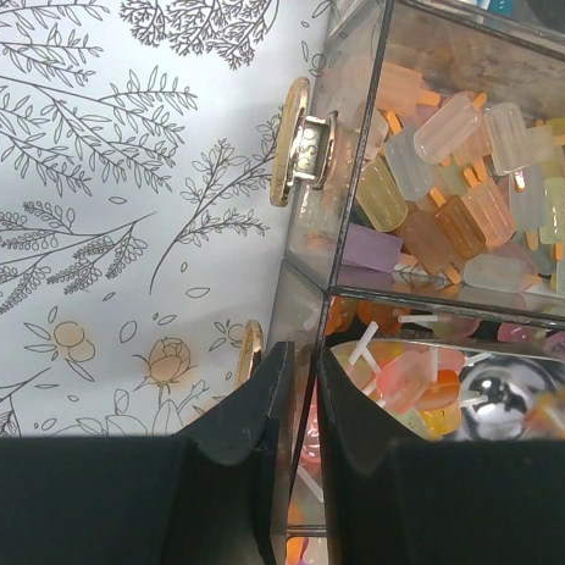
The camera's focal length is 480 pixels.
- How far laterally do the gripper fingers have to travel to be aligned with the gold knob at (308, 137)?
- 0.1 centimetres to the right.
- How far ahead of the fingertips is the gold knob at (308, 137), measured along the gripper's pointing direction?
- Approx. 6.2 centimetres.
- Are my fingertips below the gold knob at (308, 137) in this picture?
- Yes.
